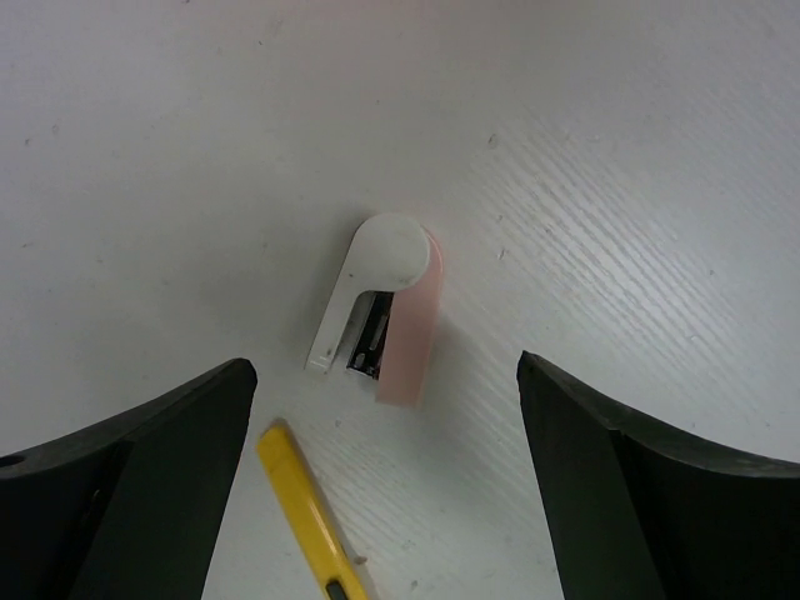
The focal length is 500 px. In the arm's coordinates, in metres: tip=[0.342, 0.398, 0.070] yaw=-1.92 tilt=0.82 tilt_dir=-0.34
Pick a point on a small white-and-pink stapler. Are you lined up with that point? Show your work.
Small white-and-pink stapler: pixel (379, 310)
Spot straight below the gripper: (387, 357)
Error right in the picture ≈ -0.003 m
Error up in the picture ≈ 0.016 m
Picture right, in the arm's axes = (cos(yaw), sin(yaw)) = (cos(-1.92), sin(-1.92)) = (-0.342, -0.940)
Picture up, in the arm's axes = (-sin(yaw), cos(yaw)) = (0.940, -0.342)
Move = error right * picture right + error up * picture up = -0.003 * (-0.342, -0.940) + 0.016 * (0.940, -0.342) = (0.016, -0.003) m
Target = tip + move = (0.342, 0.398) + (0.016, -0.003) = (0.358, 0.395) m
Distance to move = sqrt(0.016^2 + (-0.003)^2) = 0.016 m
Lined up (within 0.02 m)? 0.016 < 0.02, so yes
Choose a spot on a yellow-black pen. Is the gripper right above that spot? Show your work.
Yellow-black pen: pixel (306, 513)
Spot straight below the gripper: (387, 357)
Error right in the picture ≈ -0.033 m
Error up in the picture ≈ -0.065 m
Picture right, in the arm's axes = (cos(yaw), sin(yaw)) = (cos(-1.92), sin(-1.92)) = (-0.342, -0.940)
Picture up, in the arm's axes = (-sin(yaw), cos(yaw)) = (0.940, -0.342)
Move = error right * picture right + error up * picture up = -0.033 * (-0.342, -0.940) + (-0.065) * (0.940, -0.342) = (-0.050, 0.053) m
Target = tip + move = (0.342, 0.398) + (-0.050, 0.053) = (0.292, 0.451) m
Distance to move = sqrt((-0.050)^2 + 0.053^2) = 0.073 m
Lined up (within 0.02 m)? 0.073 >= 0.02, so no
